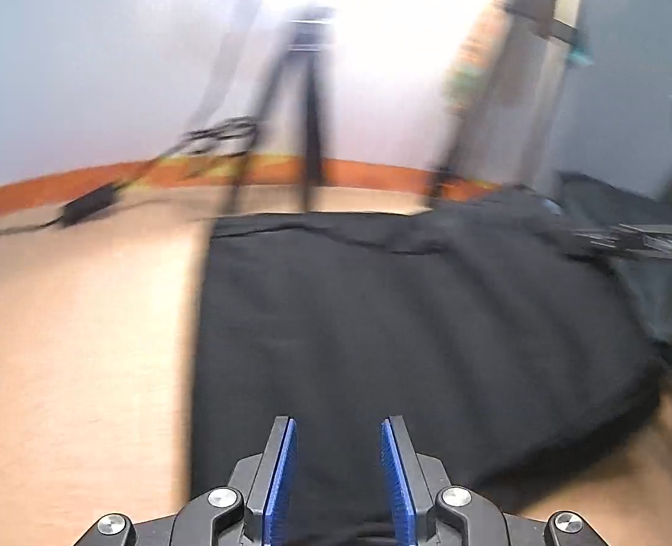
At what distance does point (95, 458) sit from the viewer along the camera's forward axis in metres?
0.177

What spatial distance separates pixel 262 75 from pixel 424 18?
8.18 inches

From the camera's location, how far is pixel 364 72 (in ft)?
1.404

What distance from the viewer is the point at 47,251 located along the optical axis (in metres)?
0.319

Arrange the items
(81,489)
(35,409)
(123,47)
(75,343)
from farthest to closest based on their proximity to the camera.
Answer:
(123,47)
(75,343)
(35,409)
(81,489)

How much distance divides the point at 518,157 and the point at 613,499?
1.670 feet

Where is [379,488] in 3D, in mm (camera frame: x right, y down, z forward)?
(21, 101, 159)

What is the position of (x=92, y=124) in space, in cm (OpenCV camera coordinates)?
(-30.1, -20.0, 38.1)

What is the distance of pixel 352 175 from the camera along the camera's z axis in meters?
0.482

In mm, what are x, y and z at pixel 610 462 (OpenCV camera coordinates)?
(229, 145, 224)

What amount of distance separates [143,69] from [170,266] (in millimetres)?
249

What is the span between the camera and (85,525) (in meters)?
0.144

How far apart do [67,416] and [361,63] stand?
46.4 cm

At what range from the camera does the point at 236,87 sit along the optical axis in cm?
41.4

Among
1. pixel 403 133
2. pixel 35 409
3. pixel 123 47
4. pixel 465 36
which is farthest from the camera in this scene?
pixel 403 133

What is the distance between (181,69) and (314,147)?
0.679 ft

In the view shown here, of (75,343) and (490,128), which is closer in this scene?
(75,343)

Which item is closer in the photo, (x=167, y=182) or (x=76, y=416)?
(x=76, y=416)

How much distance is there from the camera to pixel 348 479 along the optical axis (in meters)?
0.163

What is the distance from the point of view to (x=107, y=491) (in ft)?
0.537

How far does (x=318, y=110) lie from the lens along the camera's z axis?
31.3 centimetres

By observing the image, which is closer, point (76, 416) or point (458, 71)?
point (76, 416)

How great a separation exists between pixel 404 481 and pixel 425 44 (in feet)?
1.581
